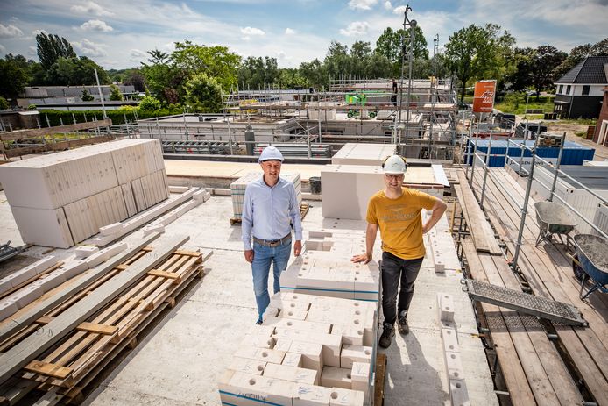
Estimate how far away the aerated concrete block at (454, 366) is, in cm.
372.5
